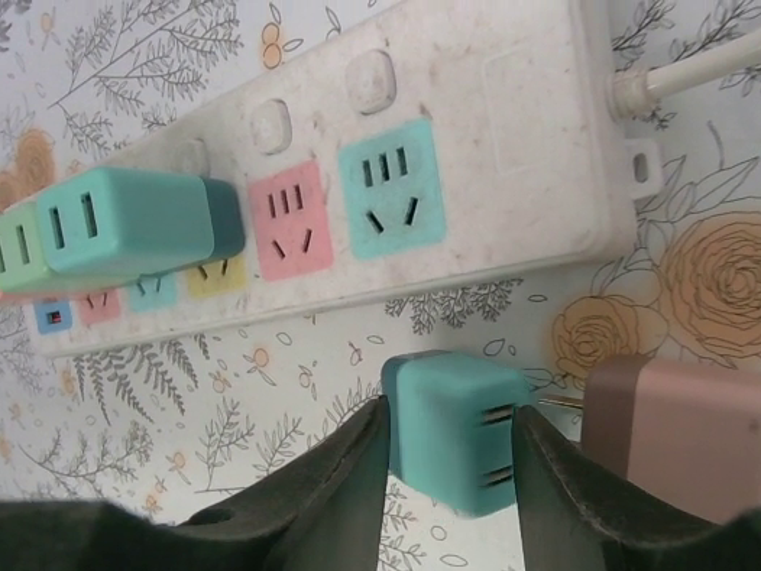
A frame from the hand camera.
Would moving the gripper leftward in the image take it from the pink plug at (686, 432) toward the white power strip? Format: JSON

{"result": "yes"}

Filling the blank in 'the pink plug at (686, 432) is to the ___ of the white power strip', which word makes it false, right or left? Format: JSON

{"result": "left"}

